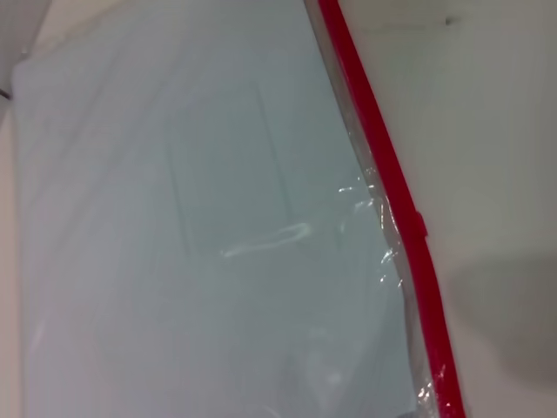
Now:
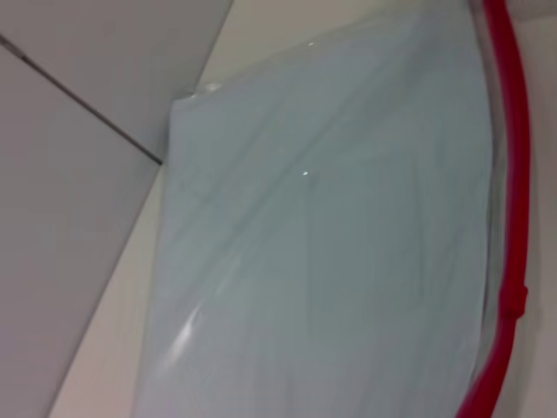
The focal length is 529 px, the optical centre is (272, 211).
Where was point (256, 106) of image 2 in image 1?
[103, 38]
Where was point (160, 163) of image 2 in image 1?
[8, 98]
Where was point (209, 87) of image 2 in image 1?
[55, 17]
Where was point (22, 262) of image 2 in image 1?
out of view
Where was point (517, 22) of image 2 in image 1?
out of view
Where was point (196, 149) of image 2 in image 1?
[45, 82]
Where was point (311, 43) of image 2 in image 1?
out of view
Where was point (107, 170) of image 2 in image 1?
out of view
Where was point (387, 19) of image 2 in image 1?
out of view
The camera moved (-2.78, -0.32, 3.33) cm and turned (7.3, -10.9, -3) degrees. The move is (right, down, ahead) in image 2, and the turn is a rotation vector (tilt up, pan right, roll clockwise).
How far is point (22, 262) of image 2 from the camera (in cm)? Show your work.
In image 1: out of view, so can't triangulate
Estimated depth ≈ 32.6 cm
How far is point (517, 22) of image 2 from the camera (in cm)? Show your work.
In image 1: out of view, so can't triangulate
Estimated depth ≈ 29.2 cm
